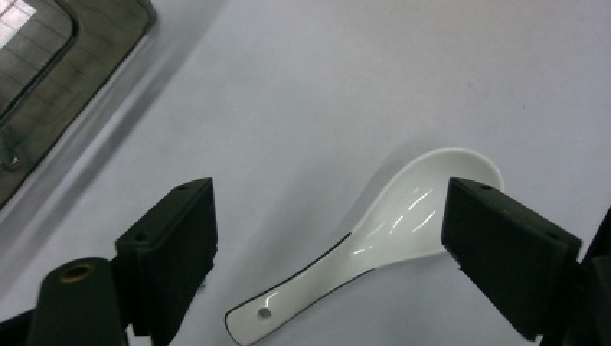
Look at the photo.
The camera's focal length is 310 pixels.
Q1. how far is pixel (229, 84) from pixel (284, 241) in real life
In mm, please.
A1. 83 mm

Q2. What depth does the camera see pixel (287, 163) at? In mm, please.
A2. 153 mm

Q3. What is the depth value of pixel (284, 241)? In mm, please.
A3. 148 mm

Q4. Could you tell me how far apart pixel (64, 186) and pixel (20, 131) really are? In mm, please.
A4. 31 mm

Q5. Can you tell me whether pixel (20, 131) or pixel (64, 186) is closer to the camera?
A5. pixel (20, 131)

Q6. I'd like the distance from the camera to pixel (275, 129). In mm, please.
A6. 156 mm

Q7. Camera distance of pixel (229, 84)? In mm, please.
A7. 159 mm

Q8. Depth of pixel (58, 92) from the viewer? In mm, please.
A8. 133 mm

